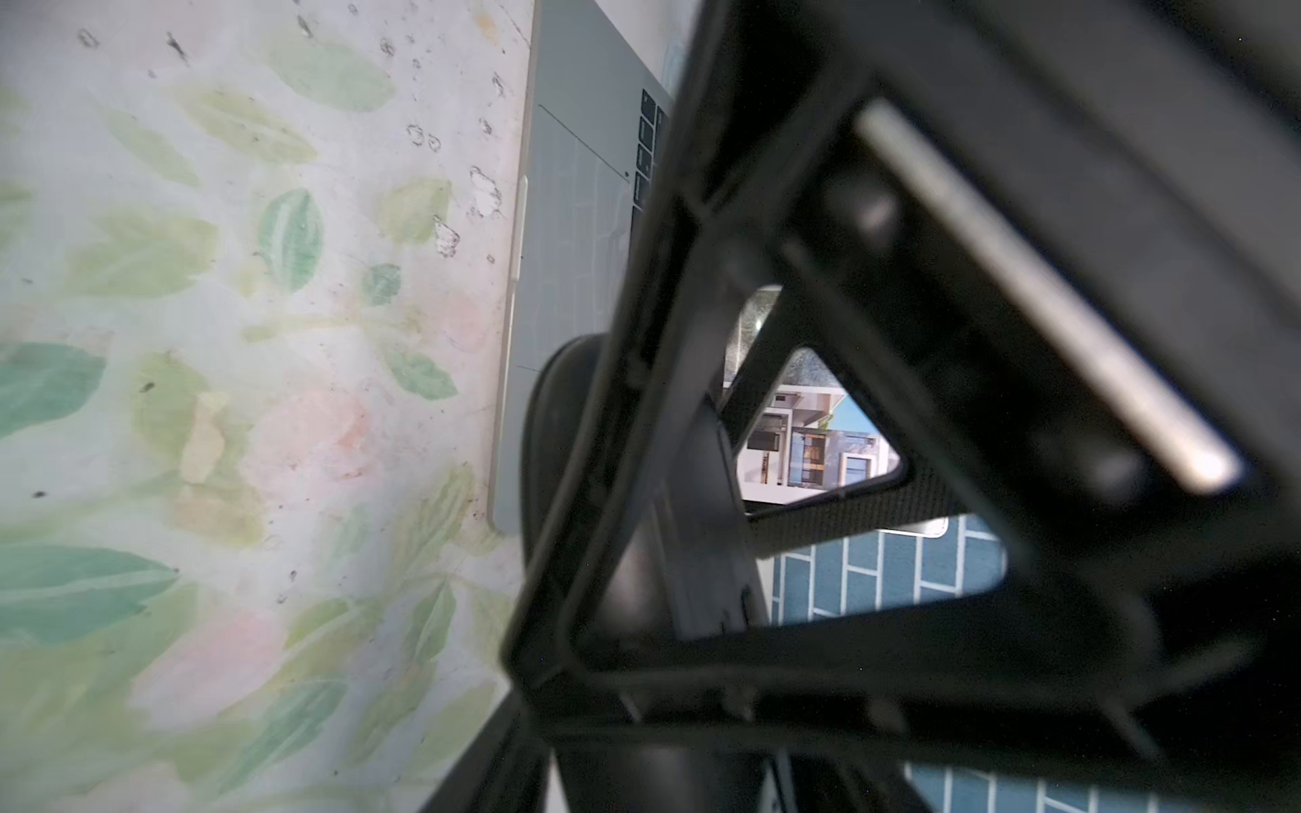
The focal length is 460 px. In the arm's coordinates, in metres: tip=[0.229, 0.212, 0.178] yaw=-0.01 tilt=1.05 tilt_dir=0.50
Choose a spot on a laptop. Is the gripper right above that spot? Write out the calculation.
Laptop: pixel (598, 99)
Spot straight below the gripper: (321, 544)
Gap right in the image ≈ 0.153 m
Gap up in the image ≈ 0.244 m
Image right, in the arm's axes = (cos(yaw), sin(yaw)) = (cos(-0.01), sin(-0.01)) = (1.000, -0.010)
Image up, in the arm's axes = (-sin(yaw), cos(yaw)) = (0.010, 1.000)
Move = gap right × image right + gap up × image up = 0.153 × (1.000, -0.010) + 0.244 × (0.010, 1.000) = (0.155, 0.242) m
New position = tip + move = (0.229, 0.212) + (0.155, 0.242) = (0.384, 0.454) m
Length of the move = √(0.155² + 0.242²) = 0.287 m
Lined up (within 0.02 m)? 0.287 ≥ 0.02, so no
